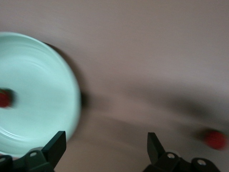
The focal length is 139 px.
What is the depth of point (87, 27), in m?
0.218
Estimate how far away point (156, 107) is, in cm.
24.0
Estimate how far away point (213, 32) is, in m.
0.218
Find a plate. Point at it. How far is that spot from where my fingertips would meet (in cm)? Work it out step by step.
Where the fingertips would meet: at (107, 140), depth: about 16.4 cm
Plate: at (39, 89), depth: about 23.1 cm
Ahead = object depth - fingertip depth = 23.1 - 16.4 = 6.7 cm
Right of the fingertips: about -11.7 cm
Down from the fingertips: about -5.9 cm
Straight-line distance = sqrt(ahead^2 + right^2 + down^2) = sqrt(6.7^2 + (-11.7)^2 + (-5.9)^2) = 14.7 cm
